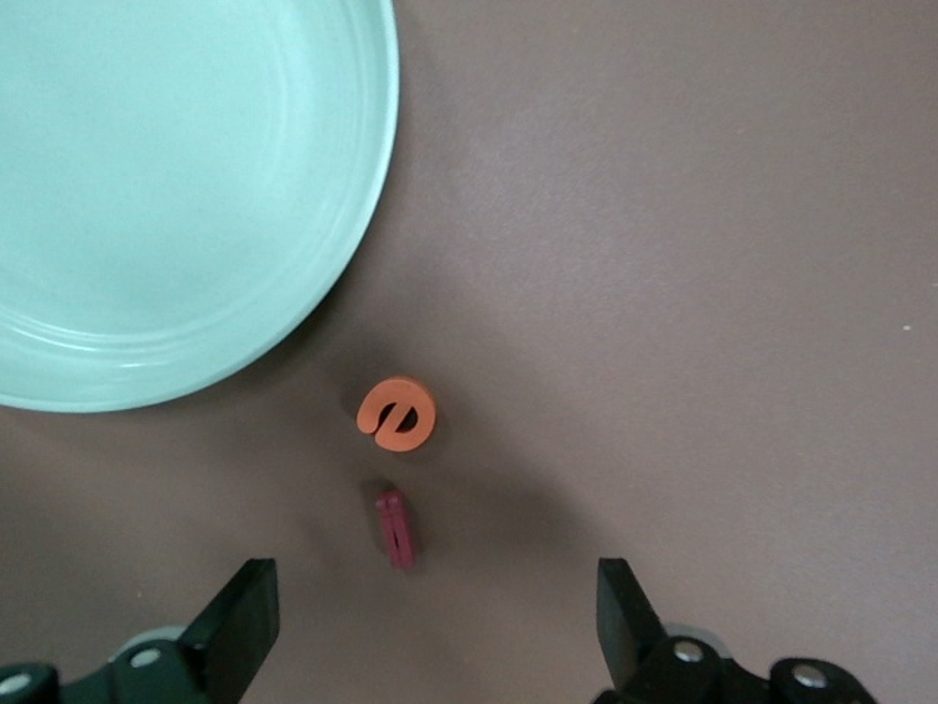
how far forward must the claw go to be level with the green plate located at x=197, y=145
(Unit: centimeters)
3.1 centimetres.

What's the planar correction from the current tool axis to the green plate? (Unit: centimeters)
Left 8.0 centimetres, up 12.9 centimetres.

